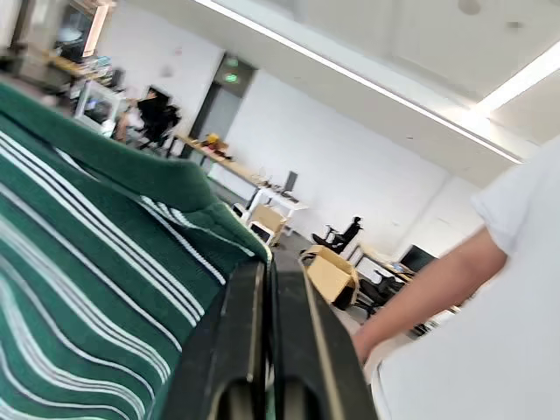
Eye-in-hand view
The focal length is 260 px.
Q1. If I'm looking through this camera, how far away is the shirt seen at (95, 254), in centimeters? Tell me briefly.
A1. The distance between the lens and the shirt seen at (95, 254) is 11.1 centimeters.

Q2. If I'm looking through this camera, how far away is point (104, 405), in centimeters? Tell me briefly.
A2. The distance between the lens and point (104, 405) is 14.0 centimeters.

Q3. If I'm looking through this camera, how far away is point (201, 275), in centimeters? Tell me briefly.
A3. The distance between the lens and point (201, 275) is 10.0 centimeters.

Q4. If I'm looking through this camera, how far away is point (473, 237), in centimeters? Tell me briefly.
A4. The distance between the lens and point (473, 237) is 44.2 centimeters.

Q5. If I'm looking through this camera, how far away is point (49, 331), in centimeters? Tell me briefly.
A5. The distance between the lens and point (49, 331) is 12.7 centimeters.

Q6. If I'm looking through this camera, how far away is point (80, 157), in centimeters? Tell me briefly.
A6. The distance between the lens and point (80, 157) is 8.7 centimeters.

